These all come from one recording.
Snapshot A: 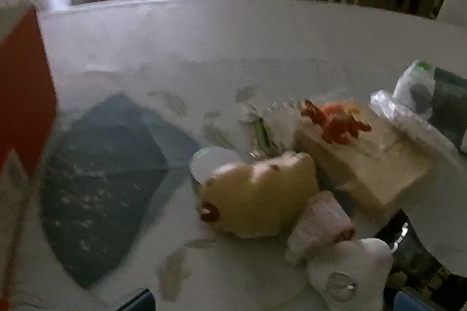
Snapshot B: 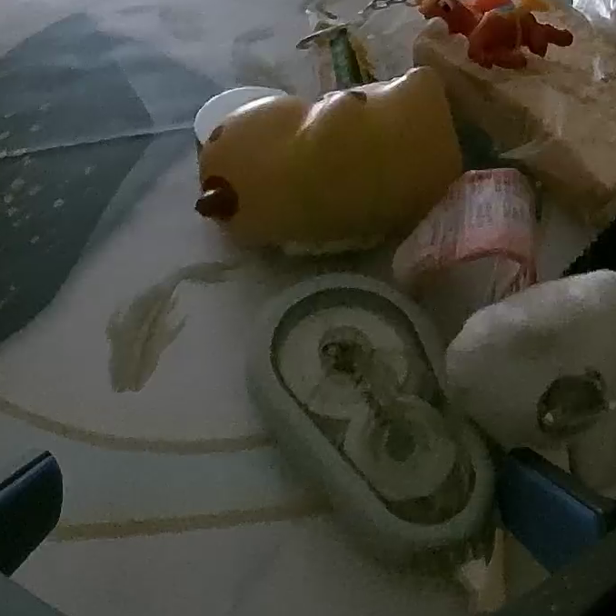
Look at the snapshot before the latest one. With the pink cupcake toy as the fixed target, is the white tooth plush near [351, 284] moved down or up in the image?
up
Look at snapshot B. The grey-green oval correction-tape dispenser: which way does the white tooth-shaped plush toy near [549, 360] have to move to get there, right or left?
left
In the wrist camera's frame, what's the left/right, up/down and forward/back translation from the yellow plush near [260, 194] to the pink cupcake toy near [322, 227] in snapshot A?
right: 36 millimetres, down: 19 millimetres and back: 4 millimetres
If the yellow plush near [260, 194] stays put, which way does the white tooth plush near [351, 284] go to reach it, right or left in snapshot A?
left
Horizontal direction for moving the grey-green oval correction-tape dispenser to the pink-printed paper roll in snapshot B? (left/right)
right
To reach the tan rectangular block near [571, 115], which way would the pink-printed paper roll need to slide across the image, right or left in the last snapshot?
right
